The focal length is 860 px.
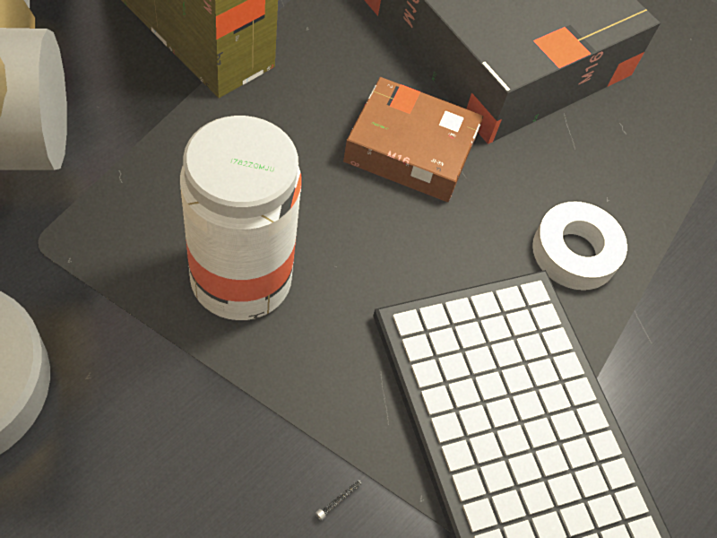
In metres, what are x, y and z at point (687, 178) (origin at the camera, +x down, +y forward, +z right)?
(-0.072, 0.694, 0.265)

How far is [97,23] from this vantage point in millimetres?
706

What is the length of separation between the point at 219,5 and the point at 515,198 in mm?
261

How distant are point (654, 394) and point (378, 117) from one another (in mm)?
282

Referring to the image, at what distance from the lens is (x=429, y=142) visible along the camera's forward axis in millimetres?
646

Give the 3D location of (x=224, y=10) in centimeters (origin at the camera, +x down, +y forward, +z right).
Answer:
(-18.2, 60.7, -9.4)

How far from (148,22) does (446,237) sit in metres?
0.302

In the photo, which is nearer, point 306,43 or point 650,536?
point 650,536

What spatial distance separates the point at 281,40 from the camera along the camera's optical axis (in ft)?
2.356

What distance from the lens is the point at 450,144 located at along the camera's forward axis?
0.647m

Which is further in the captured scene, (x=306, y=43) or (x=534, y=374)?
(x=306, y=43)

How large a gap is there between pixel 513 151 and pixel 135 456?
1.207 ft

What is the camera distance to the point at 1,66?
1.613ft

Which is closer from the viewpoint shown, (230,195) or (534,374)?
(230,195)

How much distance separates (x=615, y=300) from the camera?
24.69 inches

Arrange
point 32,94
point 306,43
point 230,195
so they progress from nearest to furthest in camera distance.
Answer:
point 230,195
point 32,94
point 306,43

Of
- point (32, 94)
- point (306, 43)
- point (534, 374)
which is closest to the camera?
point (32, 94)

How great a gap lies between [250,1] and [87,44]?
0.159 metres

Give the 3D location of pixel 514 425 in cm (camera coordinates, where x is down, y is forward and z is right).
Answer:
(10.0, 55.4, 10.0)

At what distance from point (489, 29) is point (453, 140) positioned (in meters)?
0.094

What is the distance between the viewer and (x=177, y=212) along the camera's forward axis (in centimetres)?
62.2

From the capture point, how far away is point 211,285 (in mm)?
545

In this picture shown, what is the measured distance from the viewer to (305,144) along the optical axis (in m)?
0.666
